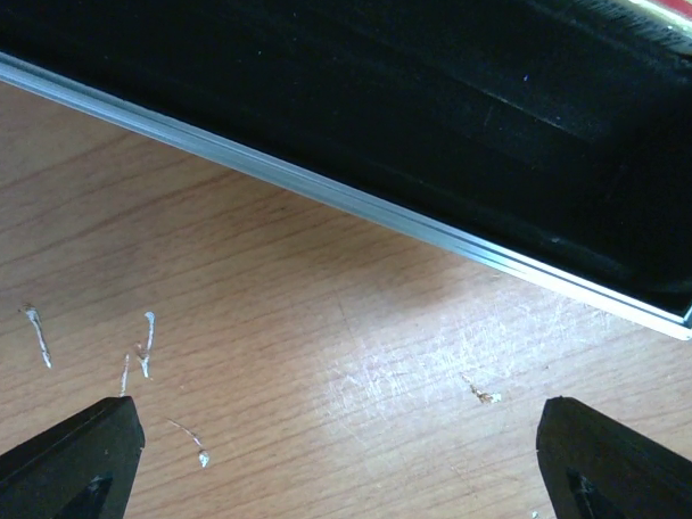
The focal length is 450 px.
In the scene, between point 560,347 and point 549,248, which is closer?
point 549,248

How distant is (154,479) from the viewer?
0.447 ft

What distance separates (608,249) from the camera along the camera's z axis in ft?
0.347

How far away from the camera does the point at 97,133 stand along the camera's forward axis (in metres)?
0.109

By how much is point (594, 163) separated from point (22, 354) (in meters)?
0.164

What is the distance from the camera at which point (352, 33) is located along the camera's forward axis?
0.338 ft

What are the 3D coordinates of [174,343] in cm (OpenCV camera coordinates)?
(-4.9, 2.4, 12.5)

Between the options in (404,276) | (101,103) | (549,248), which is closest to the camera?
(101,103)

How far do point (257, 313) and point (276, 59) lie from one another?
0.215 feet

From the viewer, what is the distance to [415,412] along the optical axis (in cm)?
13.6

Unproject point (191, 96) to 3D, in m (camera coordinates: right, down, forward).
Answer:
(-0.031, -0.033, 0.089)

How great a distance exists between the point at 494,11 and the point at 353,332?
3.44 inches

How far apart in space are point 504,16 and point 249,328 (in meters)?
0.101

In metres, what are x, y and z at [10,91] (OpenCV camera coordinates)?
(-0.081, -0.040, 0.105)

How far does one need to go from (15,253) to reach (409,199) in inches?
4.08

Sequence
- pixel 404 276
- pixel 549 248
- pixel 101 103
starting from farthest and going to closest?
pixel 404 276, pixel 549 248, pixel 101 103

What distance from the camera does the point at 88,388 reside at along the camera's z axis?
0.126m

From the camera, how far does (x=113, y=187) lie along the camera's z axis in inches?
4.42

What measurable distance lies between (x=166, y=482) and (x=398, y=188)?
0.382ft

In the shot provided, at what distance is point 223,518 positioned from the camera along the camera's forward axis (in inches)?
5.58

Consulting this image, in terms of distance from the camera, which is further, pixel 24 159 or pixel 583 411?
pixel 24 159

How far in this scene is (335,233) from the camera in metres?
0.120
